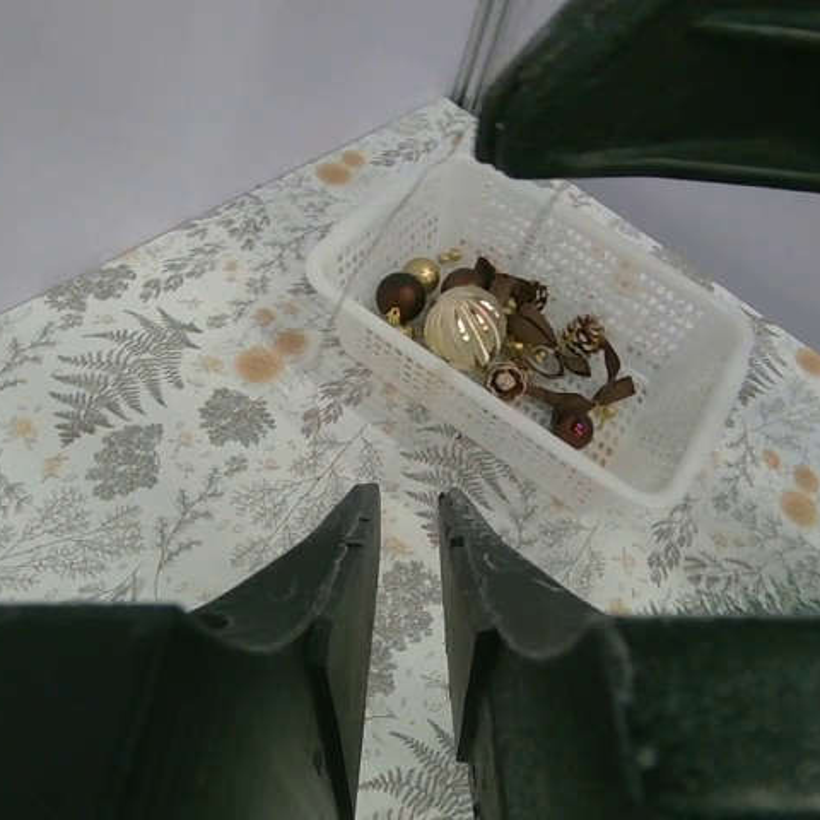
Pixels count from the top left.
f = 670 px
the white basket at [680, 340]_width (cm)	35
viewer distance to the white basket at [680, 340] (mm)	653
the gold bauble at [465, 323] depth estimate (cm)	58
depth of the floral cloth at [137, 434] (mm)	532
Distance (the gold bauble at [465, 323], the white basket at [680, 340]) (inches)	9
